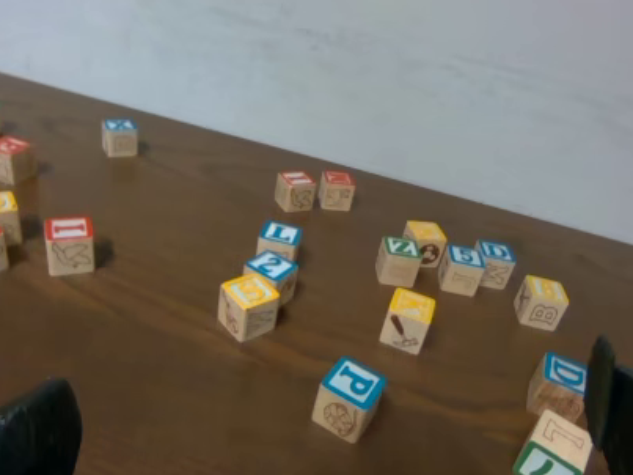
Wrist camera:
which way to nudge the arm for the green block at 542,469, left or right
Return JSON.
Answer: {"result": "right"}
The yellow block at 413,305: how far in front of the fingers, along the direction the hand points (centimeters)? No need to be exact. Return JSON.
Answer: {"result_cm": 23}
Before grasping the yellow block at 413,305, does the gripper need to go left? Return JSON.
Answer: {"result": false}
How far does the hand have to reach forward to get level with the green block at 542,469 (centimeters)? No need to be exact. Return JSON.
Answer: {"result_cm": 13}
